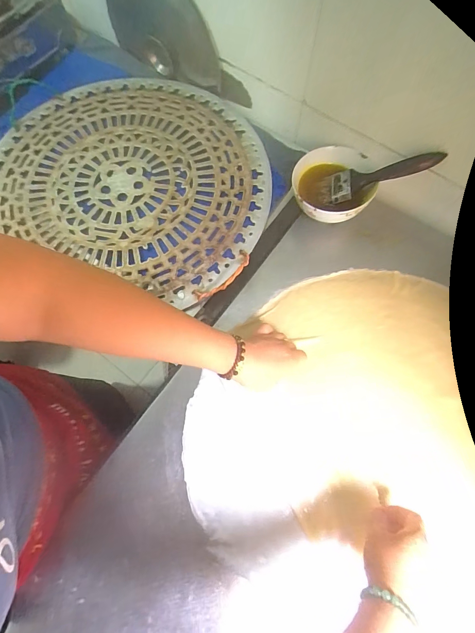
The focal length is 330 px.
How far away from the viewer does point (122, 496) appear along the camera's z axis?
46.1 cm

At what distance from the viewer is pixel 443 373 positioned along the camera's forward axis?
1.589ft

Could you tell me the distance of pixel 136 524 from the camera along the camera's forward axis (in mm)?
451

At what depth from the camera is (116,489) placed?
1.520 ft

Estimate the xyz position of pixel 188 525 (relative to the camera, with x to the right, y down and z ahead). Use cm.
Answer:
(-6.6, 28.2, 44.8)

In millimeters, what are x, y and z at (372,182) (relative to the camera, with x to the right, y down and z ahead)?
(218, -215, 535)

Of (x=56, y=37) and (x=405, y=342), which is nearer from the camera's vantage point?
(x=405, y=342)

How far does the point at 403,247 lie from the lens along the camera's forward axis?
0.576 meters

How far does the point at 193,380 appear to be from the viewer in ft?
1.683

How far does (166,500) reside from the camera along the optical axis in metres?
0.458

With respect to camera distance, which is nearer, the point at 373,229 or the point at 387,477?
the point at 387,477

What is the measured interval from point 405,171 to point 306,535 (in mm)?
541

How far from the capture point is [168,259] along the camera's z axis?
0.542 meters

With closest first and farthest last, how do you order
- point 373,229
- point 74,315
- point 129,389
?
point 74,315 < point 373,229 < point 129,389

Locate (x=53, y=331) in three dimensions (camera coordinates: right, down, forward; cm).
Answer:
(-16.4, 1.4, 29.6)

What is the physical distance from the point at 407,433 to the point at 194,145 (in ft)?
1.961

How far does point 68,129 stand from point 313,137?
0.462 metres

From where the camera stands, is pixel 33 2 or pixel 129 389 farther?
pixel 129 389

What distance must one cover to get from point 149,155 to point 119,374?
3.086ft

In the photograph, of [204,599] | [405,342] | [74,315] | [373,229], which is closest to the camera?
[74,315]

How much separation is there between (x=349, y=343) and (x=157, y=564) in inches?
15.96

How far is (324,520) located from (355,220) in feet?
1.537

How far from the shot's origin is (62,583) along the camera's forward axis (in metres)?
0.432
